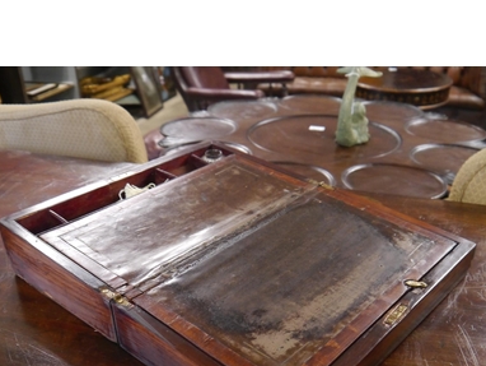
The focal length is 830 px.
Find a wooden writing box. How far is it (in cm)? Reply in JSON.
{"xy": [241, 282], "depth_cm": 99.0}
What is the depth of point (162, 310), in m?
0.953
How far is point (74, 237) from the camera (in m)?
1.038
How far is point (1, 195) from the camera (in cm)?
124.1
